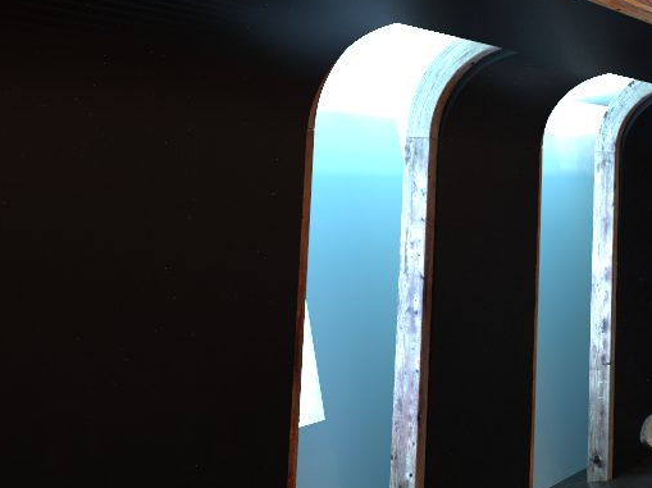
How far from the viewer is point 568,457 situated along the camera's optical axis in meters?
10.6

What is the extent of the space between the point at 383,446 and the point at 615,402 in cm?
278

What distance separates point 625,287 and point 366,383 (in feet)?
10.2

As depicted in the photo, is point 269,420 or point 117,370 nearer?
point 117,370

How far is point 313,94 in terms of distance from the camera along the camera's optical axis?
5.83 meters

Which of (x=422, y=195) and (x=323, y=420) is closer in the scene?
(x=422, y=195)

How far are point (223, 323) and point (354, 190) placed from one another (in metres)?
3.14

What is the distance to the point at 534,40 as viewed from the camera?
6.51 metres

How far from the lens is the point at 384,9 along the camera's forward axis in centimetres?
526

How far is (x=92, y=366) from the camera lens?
480 cm

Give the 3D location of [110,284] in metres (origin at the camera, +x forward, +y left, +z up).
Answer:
(4.83, 0.90, -0.16)

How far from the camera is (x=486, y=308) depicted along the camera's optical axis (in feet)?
25.6

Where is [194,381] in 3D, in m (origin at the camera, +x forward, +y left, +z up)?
(5.34, 0.60, -0.61)

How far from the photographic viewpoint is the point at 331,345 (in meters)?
7.86

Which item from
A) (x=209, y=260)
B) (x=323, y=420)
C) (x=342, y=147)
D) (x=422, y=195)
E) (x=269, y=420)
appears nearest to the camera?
(x=209, y=260)

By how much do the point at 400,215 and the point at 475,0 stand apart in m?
3.69

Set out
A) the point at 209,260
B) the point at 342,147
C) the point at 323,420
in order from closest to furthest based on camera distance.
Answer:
the point at 209,260
the point at 323,420
the point at 342,147

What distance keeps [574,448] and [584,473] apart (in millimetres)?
245

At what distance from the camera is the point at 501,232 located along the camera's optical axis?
7.93m

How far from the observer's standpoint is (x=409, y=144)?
7.13m

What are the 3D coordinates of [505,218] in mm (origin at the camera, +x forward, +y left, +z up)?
(7970, -1253, 184)

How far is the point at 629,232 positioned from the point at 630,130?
0.92 meters

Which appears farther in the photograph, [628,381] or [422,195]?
[628,381]
